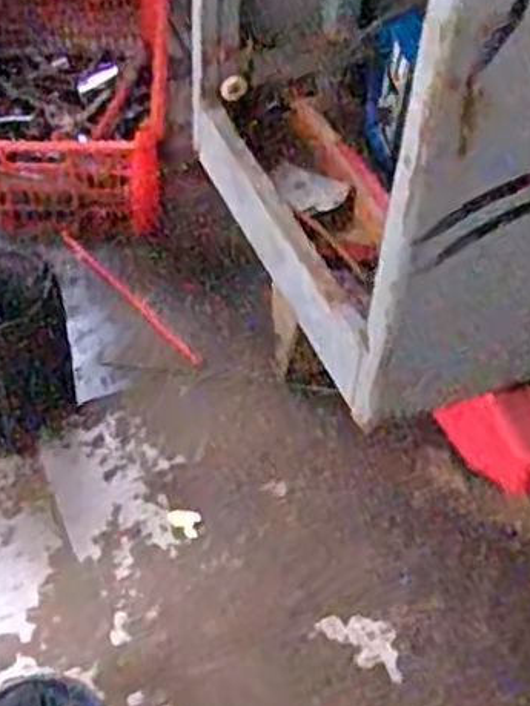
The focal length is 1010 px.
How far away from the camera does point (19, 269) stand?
1.048 meters

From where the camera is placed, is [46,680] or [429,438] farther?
[429,438]

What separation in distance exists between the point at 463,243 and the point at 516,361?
0.185 m

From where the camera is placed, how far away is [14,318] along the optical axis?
3.383ft

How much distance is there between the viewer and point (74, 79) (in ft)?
4.351

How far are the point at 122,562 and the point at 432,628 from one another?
0.284 m

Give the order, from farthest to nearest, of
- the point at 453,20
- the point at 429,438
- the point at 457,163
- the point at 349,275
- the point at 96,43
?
the point at 96,43 > the point at 429,438 > the point at 349,275 > the point at 457,163 > the point at 453,20

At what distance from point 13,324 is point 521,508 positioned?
53.2cm

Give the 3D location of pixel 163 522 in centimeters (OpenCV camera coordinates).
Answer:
(-9.8, 16.2, 97.6)

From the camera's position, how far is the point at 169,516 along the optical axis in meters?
0.982

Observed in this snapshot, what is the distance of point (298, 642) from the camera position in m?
0.914

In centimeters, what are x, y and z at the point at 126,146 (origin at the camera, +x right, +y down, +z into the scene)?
(-15.7, -23.5, 112.8)

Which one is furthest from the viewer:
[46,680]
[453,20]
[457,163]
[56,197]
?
[56,197]

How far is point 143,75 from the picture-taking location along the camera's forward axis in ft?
4.261

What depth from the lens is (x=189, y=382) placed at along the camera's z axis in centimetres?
108.4

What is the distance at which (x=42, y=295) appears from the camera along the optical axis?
1060 millimetres

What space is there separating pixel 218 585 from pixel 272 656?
3.16 inches

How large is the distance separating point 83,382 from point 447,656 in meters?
0.450

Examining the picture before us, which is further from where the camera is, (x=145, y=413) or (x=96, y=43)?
(x=96, y=43)

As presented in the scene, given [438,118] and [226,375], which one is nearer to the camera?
[438,118]

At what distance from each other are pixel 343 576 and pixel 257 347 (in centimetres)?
27.4

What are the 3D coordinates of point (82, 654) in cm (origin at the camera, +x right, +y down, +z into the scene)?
(-15.6, 25.6, 87.3)

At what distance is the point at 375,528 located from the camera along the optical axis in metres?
0.986
